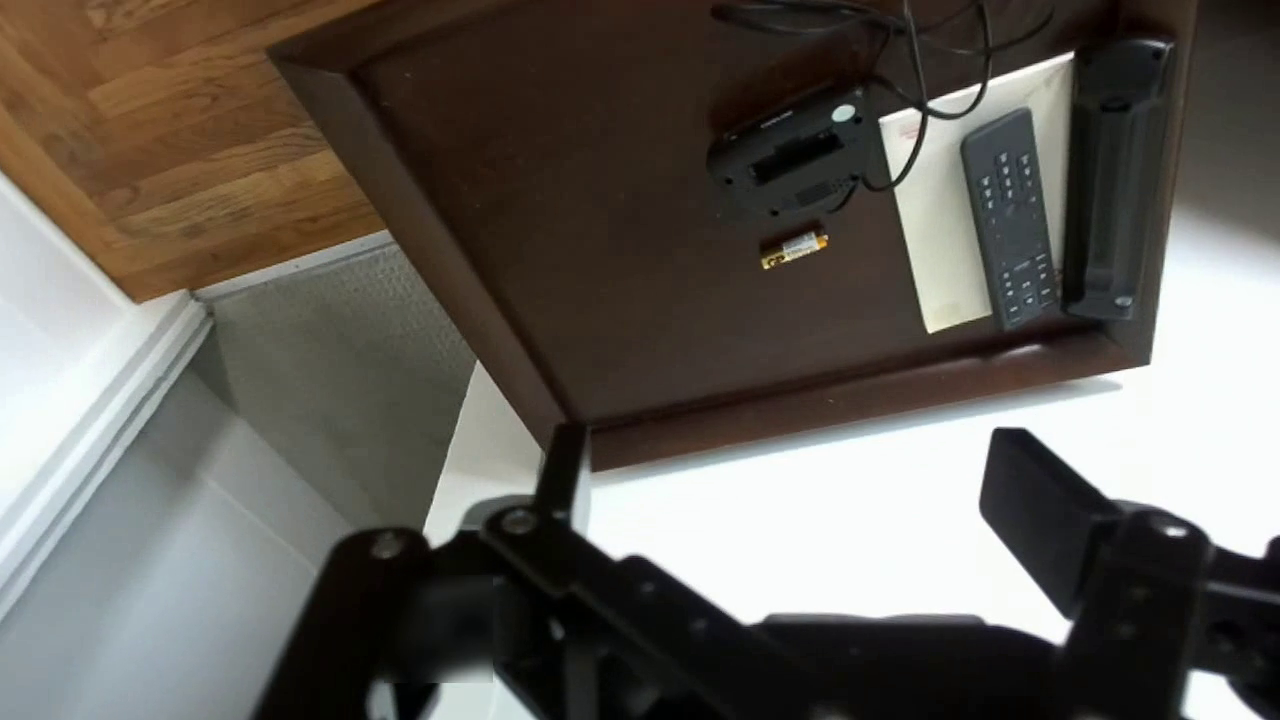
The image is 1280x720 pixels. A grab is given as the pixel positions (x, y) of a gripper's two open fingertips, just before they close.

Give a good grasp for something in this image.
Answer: [[954, 231], [1055, 197]]

